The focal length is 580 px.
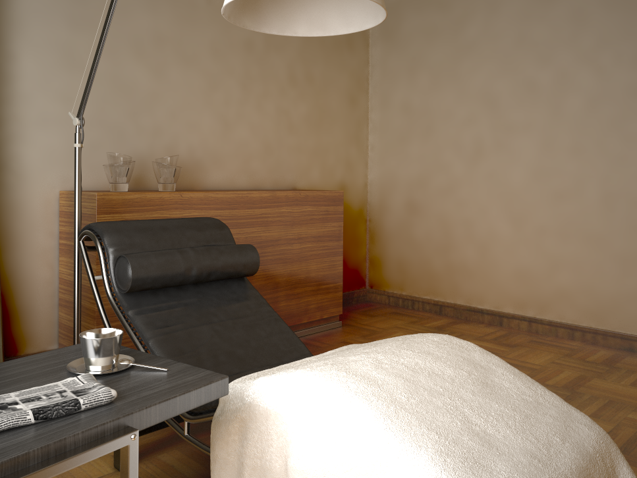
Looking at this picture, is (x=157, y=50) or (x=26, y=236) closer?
(x=26, y=236)

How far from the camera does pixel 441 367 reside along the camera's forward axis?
4.92 ft

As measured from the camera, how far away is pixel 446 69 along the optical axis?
13.4 ft

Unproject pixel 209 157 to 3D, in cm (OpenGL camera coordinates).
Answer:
(-67, 50, -356)

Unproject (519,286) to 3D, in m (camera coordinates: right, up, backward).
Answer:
(1.31, -0.30, -3.85)

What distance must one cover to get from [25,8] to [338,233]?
7.12 feet

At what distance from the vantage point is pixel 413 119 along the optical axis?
14.2 ft

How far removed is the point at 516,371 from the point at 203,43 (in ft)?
8.90

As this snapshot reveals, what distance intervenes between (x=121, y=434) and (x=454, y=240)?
11.0ft

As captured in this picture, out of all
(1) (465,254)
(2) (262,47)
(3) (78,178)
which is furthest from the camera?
(1) (465,254)

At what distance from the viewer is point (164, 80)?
329 cm

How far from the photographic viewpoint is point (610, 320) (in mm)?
3478

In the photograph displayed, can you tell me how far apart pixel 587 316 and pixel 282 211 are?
6.38 ft

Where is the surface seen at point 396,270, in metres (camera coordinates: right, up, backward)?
(0.60, -0.24, -4.54)

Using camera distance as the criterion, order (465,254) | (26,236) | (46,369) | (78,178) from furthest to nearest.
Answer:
(465,254) → (26,236) → (78,178) → (46,369)

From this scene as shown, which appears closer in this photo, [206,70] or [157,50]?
[157,50]

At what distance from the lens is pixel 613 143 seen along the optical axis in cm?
337

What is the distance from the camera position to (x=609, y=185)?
3.41m

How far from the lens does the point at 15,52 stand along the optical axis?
8.89ft

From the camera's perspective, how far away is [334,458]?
4.17 ft

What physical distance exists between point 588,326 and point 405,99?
2021 millimetres

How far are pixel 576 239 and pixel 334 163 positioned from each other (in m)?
1.75

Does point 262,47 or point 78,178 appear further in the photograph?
point 262,47
